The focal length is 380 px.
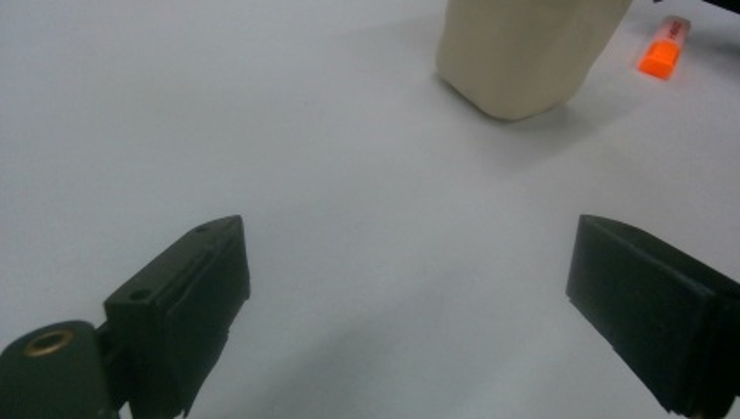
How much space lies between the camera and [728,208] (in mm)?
213

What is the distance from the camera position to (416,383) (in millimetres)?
132

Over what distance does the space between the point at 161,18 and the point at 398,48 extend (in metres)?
0.181

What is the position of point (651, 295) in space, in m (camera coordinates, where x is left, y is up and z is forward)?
(-0.053, -0.016, 0.070)

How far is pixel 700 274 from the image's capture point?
0.065m

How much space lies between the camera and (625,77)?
0.305 metres

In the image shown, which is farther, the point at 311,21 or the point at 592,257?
the point at 311,21

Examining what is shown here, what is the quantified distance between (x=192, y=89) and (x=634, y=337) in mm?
242

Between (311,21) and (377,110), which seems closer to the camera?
(377,110)

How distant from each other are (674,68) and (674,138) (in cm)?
12.0

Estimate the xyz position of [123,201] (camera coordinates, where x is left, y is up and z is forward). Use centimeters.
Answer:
(11.0, 0.3, 16.9)

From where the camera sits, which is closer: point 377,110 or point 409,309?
point 409,309

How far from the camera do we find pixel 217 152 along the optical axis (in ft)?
0.642

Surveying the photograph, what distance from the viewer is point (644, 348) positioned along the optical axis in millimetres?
71

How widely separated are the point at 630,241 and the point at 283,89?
0.693 feet

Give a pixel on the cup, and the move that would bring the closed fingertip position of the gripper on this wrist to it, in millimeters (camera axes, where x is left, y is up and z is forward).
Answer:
(524, 53), offset (-73, 90, 89)

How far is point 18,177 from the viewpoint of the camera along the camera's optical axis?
17.1 cm

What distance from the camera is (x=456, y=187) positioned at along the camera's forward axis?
0.198 m
